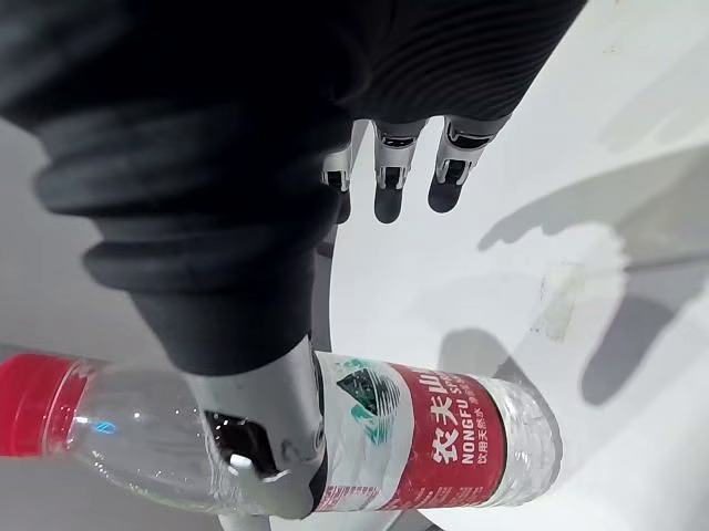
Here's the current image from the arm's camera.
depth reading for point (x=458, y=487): 13.2 cm
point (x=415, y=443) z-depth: 12.2 cm
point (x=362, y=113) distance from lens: 7.8 cm
